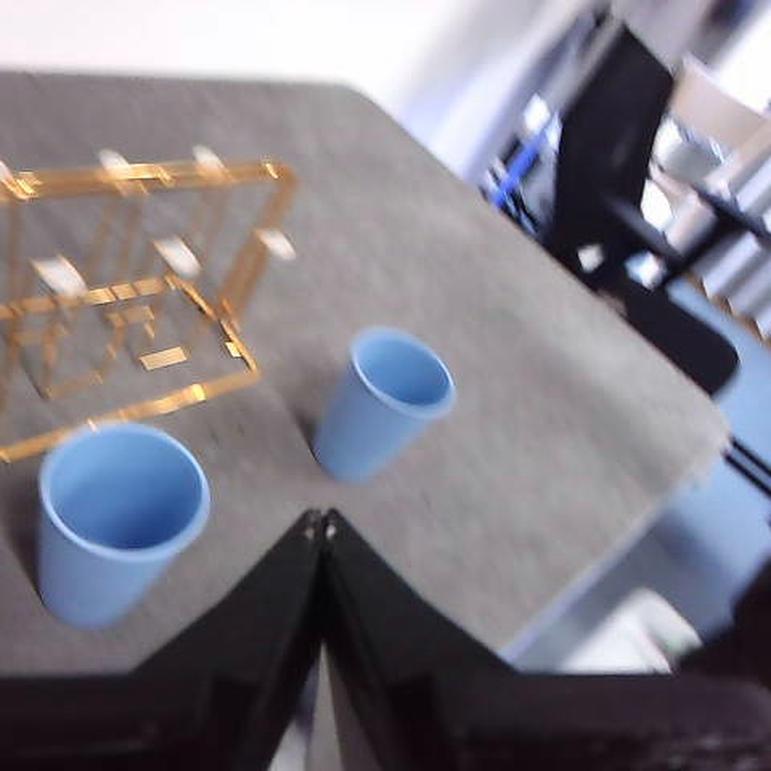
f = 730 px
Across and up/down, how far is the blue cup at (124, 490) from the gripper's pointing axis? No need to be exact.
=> Left: 11 centimetres, down: 14 centimetres.
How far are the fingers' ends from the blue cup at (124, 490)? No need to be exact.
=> Approx. 32 centimetres.
